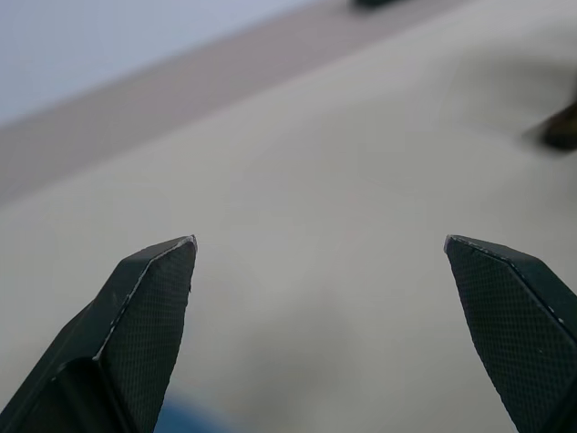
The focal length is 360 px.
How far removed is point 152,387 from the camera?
7.1 cm

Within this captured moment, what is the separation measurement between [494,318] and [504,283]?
1.0cm

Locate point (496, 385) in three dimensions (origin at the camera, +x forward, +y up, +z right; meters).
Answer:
(0.079, -0.038, 0.046)

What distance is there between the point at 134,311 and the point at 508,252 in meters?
0.078

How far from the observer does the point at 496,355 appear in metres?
0.079

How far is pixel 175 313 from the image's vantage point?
8.5 cm

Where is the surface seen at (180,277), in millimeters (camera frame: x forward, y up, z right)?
(91, -15, -27)

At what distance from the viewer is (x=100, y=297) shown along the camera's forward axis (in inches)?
2.58

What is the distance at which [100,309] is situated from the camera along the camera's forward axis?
63 millimetres

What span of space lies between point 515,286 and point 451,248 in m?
0.030

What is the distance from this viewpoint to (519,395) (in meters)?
0.071

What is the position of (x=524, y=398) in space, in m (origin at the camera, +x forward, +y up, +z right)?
(0.069, -0.035, 0.045)

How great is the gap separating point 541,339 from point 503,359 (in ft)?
0.049

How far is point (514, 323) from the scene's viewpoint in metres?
0.071

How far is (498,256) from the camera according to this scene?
0.255 ft

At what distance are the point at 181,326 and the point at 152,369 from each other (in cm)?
2.0

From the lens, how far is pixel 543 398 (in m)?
0.063
